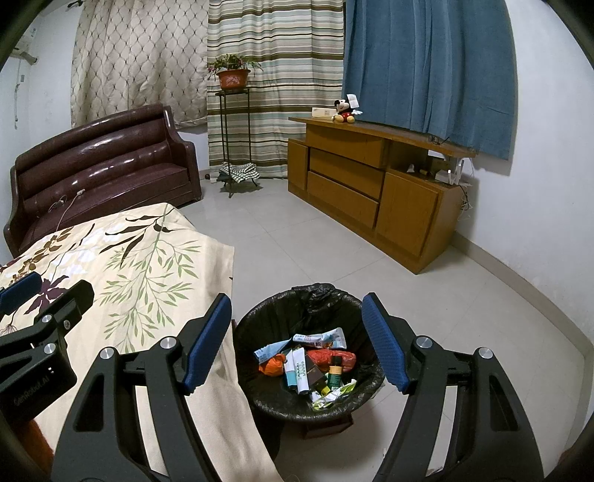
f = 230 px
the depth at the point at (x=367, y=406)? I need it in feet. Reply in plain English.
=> Its depth is about 1.9 ft.
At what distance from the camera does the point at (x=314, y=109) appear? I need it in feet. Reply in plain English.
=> Somewhere near 5.0 ft.
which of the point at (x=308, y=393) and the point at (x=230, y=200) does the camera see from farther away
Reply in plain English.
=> The point at (x=230, y=200) is more distant.
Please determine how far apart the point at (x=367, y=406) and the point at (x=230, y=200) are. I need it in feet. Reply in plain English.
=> I get 6.1 ft.
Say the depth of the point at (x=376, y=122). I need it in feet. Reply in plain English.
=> I'd estimate 5.2 ft.
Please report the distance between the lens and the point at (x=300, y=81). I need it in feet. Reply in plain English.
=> Maybe 5.9 ft.
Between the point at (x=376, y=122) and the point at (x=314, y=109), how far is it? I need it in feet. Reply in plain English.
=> Straight line: 1.7 ft.
